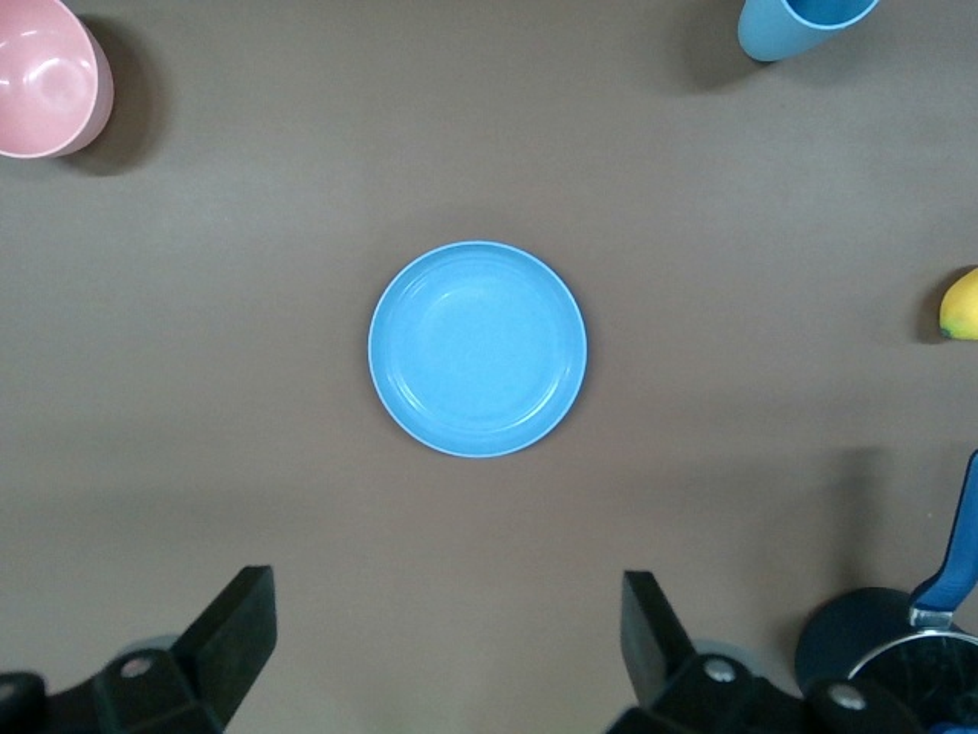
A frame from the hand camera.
How much more must the gripper move forward for its fingers to be level with the light blue plate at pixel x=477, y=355? Answer: about 400 mm
How far do you have to raise or lower the gripper, in its own frame, to point straight at the light blue plate? Answer: 27 mm up
